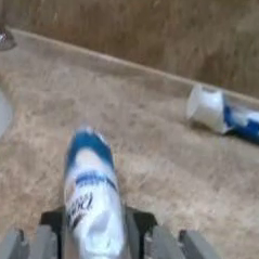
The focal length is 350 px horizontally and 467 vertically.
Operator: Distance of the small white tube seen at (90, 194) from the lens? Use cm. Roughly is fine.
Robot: 21 cm
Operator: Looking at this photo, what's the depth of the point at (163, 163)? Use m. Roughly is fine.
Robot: 0.34 m
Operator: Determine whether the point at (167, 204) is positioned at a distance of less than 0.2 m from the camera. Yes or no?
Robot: no
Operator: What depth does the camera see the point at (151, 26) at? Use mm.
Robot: 489 mm
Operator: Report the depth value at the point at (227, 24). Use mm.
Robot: 443 mm
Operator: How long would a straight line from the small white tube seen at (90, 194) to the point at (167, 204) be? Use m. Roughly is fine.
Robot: 0.10 m
